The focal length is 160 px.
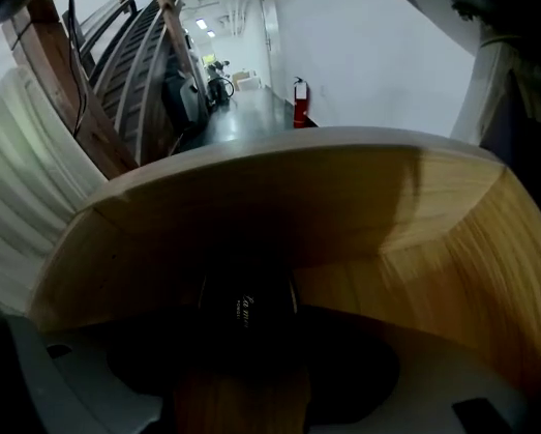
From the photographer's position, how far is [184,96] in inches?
50.55

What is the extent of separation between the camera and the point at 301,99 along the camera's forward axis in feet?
4.25

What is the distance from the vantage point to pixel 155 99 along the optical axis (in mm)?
982

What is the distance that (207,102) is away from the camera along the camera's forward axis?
2090 mm

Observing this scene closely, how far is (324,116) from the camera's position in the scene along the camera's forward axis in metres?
1.15

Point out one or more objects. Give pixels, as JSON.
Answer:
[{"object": "wooden drawer", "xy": [381, 229]}, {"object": "dark round makeup jar", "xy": [247, 305]}]

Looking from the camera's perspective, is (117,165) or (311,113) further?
(311,113)

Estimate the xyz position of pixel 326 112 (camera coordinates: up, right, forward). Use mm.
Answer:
(807, 447, 1105)

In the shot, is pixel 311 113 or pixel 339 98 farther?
pixel 311 113

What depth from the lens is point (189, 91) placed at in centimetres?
135.3

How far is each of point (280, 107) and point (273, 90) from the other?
1.09 metres

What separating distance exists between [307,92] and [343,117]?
2.093 feet

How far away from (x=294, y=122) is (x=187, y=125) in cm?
111.0

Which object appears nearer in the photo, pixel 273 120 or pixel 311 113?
pixel 311 113

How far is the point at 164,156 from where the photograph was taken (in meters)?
1.10

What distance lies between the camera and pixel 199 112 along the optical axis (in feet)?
5.21

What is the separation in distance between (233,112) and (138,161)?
1.75 m

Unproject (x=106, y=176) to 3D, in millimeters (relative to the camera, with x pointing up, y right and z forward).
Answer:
(203, -707, 463)
